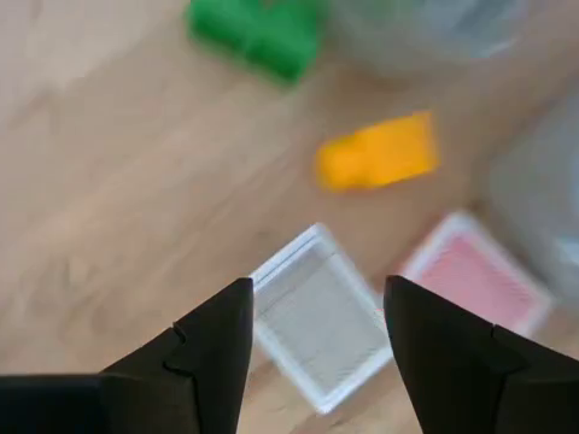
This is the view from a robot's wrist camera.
**Question:** What about the white card, within 7cm of the jaw tips? True or false?
**Answer:** false

